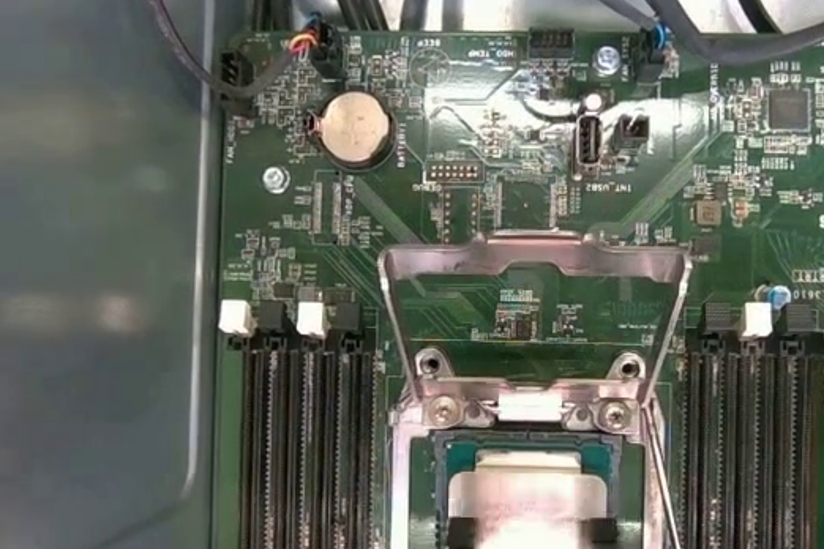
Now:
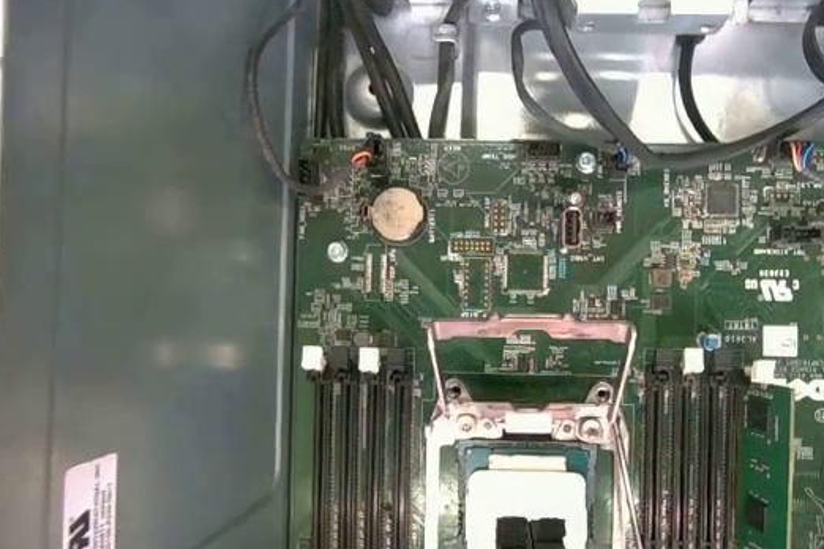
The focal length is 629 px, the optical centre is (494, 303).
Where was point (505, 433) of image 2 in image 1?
[499, 420]
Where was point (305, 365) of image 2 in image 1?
[224, 326]
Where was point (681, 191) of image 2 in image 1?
[733, 99]
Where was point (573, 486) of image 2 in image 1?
[591, 492]
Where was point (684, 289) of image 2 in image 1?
[738, 228]
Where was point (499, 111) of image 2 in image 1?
[491, 1]
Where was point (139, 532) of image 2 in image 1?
out of view
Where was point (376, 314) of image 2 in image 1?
[327, 263]
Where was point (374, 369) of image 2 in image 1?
[319, 331]
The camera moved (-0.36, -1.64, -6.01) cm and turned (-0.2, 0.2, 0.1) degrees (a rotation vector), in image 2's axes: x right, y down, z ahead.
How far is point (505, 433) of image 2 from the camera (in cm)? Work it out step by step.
Same point in image 1: (499, 420)
Lens distortion: small
With the camera's turn undone = (499, 420) rotated by (0.2, -0.2, -0.1) degrees = (497, 418)
Disparity in y = 418 − 433 = -15 px
Pixels from centre = 418 − 303 = 115 px
Depth = (focal length × move down − pixels from centre × move ahead) / disparity = (629 × (-1.64) − 115 × (-6.01)) / (-15) = (-1031.56 − (-691.15)) / (-15) = -340.41 / (-15) = 22.7 cm
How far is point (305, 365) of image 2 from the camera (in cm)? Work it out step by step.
Same point in image 1: (224, 326)
Lens distortion: small
With the camera's turn undone = (224, 326) rotated by (0.2, -0.2, -0.1) degrees = (221, 324)
Disparity in x = 221 − 305 = -84 px
Pixels from centre = 221 − 494 = -273 px
Depth = (focal length × move right − pixels from centre × move ahead) / disparity = (629 × (-0.36) − (-273) × (-6.01)) / (-84) = (-226.44 − 1640.73) / (-84) = -1867.17 / (-84) = 22.2 cm
